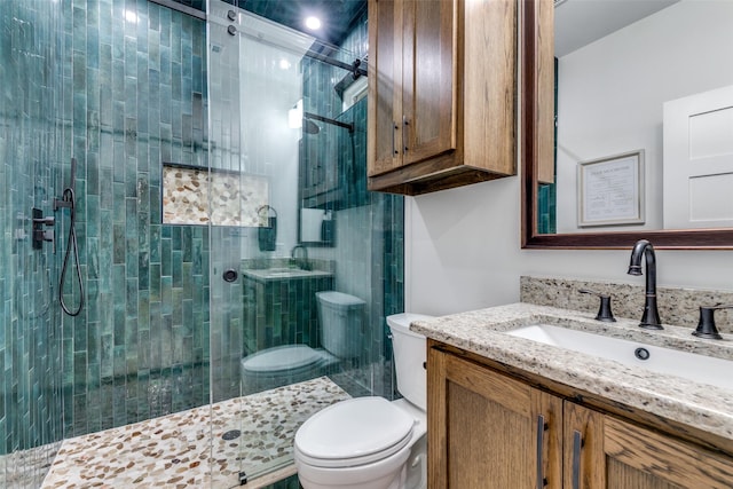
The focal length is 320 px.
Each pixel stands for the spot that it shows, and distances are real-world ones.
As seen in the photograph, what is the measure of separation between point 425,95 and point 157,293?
198 centimetres

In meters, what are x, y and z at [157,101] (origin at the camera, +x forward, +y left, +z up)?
(2.02, 1.33, 0.91)

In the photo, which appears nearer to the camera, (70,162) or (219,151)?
(219,151)

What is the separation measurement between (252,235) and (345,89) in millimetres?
1031

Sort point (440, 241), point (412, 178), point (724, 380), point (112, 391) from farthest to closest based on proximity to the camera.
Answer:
point (112, 391)
point (440, 241)
point (412, 178)
point (724, 380)

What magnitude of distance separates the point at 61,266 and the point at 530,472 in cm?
230

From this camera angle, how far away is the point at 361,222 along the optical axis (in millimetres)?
1890

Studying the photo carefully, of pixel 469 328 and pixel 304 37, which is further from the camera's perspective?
pixel 304 37

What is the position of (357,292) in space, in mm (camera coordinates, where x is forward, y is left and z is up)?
(1892, 51, -287)

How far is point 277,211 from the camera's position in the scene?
1.58 metres

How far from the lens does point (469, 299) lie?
1433 mm

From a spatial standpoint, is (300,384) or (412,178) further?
(300,384)

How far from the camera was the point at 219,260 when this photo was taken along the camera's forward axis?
142 centimetres

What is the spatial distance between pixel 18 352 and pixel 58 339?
72 cm

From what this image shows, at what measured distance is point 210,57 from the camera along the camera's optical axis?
143 centimetres

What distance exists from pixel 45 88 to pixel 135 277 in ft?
3.49

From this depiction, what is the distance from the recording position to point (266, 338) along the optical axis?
157cm

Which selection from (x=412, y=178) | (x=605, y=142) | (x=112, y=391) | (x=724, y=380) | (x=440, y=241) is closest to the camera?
(x=724, y=380)

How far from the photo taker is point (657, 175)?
2.97 ft

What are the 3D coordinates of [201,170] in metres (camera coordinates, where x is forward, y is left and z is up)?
(2.18, 1.14, 0.51)

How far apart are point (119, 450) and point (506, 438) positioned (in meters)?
2.05

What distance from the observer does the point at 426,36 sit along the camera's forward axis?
119 centimetres

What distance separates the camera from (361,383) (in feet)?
6.29
